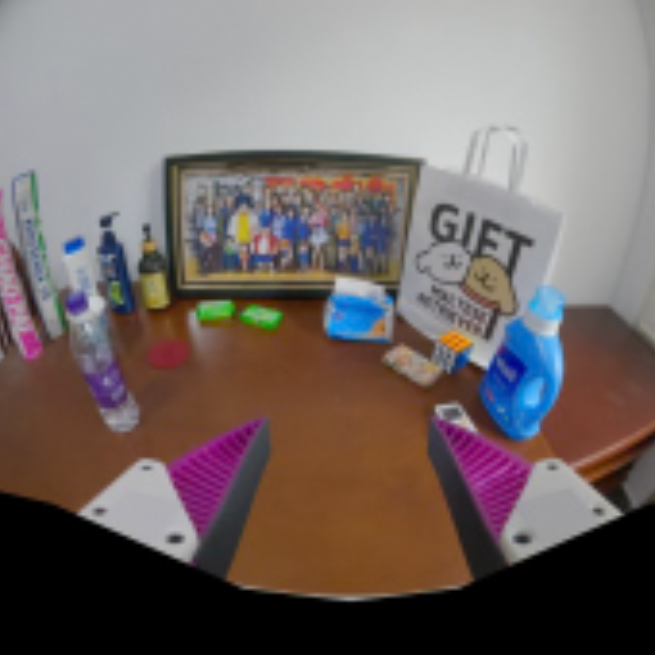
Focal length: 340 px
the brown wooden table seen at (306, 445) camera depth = 48 cm
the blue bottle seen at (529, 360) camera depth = 43 cm
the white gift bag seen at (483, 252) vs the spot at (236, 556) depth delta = 22 cm
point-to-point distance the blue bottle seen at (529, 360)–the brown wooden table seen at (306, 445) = 35 cm
